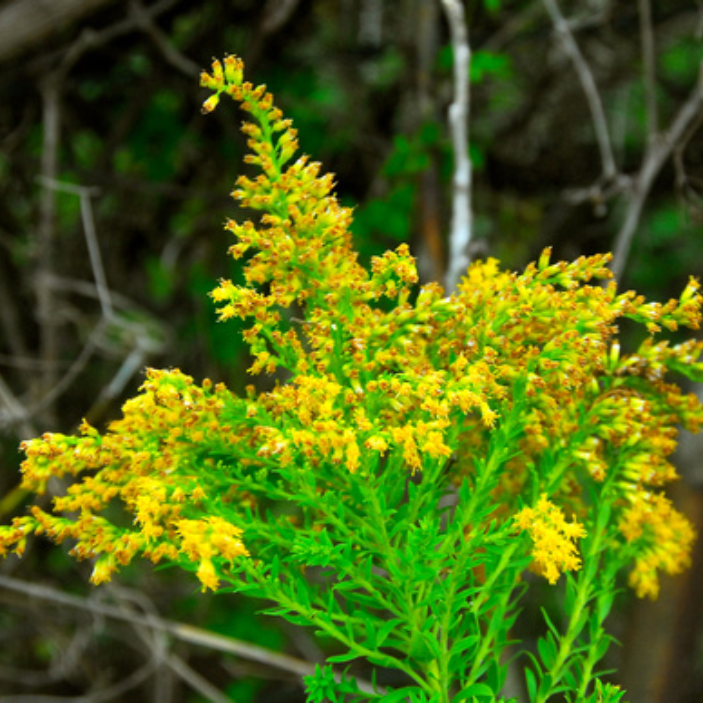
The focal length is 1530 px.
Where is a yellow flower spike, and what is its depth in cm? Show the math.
Position in the image: (551, 539)
Endpoints: (539, 500), (566, 569)
Span in the image = sqrt((566 - 539)^2 + (569 - 500)^2) = 74 px
Actual span ≈ 2.0 cm
Depth = focal length * actual span / span in the image = 1530 * 2.0 / 74 = 41.4 cm
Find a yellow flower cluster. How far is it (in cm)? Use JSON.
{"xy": [383, 399], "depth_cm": 43.5}
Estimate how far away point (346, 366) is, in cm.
44.0
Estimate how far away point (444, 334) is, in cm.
45.6
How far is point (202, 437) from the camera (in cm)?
43.4
